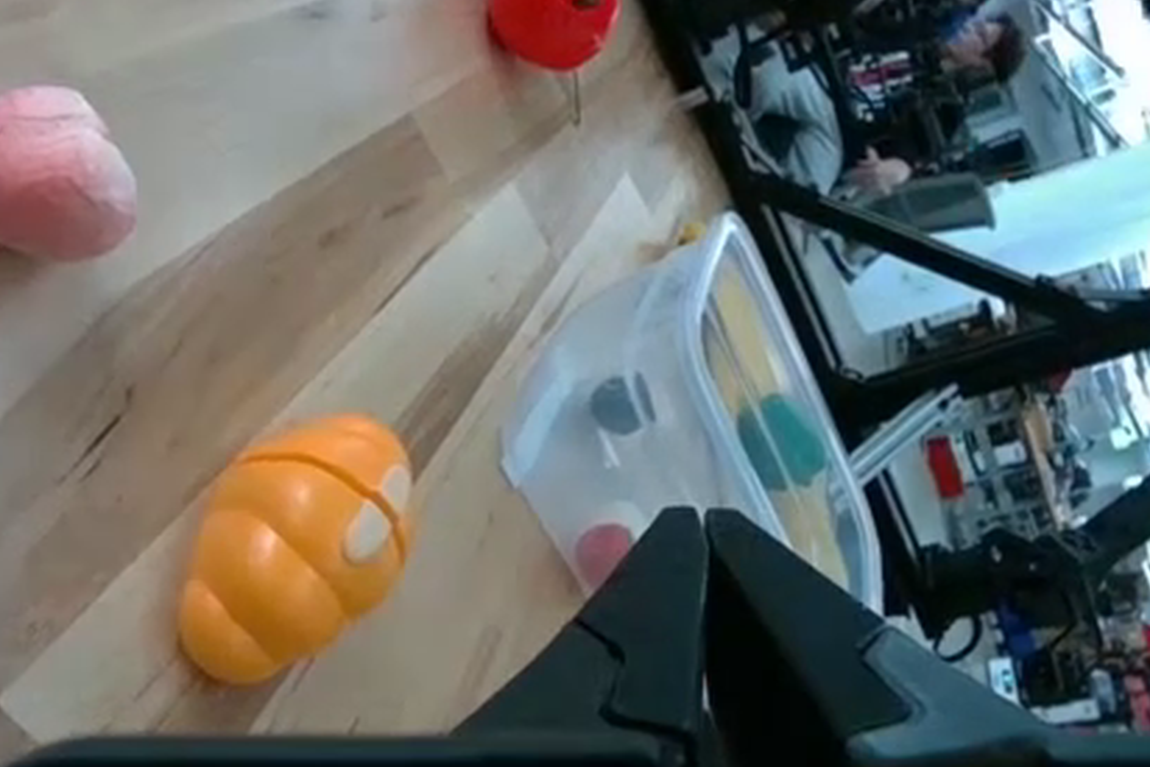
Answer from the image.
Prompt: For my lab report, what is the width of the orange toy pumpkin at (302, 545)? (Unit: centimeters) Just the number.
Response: 4

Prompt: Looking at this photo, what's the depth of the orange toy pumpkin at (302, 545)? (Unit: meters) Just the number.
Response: 0.19

